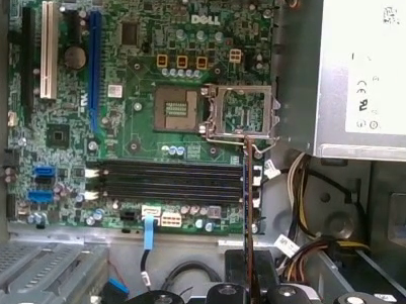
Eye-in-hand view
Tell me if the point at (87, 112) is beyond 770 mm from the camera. no
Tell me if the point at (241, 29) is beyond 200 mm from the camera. yes
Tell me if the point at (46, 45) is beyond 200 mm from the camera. yes
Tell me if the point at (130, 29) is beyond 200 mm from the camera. yes
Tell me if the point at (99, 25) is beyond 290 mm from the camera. yes
